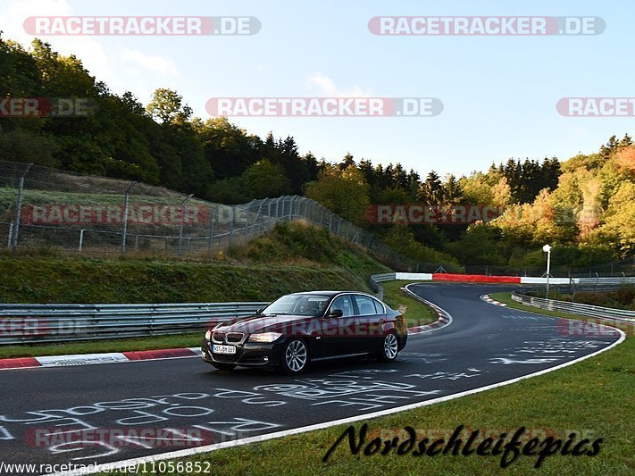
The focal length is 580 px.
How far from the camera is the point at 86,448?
5.32 meters

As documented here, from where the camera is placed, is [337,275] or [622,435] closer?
[622,435]

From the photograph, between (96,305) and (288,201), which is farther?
(288,201)

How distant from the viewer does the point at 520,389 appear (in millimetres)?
8641

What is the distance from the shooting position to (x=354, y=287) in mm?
33714

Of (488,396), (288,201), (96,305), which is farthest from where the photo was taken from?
(288,201)

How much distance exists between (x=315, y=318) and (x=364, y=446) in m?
5.87

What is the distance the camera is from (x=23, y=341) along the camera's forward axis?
1327cm

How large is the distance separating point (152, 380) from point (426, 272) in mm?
70634

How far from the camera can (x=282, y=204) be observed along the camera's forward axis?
1510 inches

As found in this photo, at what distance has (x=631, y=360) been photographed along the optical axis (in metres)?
12.8

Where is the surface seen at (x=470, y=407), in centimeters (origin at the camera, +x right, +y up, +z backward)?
(188, -209, -721)

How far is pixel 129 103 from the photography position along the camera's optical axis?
247ft

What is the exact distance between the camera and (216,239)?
2826 centimetres

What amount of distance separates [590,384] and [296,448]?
5.96 meters

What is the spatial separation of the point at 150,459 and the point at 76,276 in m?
13.8

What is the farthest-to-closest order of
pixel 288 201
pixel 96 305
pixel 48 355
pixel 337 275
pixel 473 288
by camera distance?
pixel 473 288
pixel 288 201
pixel 337 275
pixel 96 305
pixel 48 355

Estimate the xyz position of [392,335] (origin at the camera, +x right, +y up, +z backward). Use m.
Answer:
(1.67, -2.16, -12.97)

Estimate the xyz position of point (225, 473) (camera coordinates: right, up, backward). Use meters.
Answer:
(-0.70, -1.78, -4.42)

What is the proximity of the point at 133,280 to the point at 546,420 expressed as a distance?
15.2 m

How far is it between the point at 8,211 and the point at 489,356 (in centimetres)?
1997

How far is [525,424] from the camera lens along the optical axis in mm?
6221

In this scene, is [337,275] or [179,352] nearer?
[179,352]
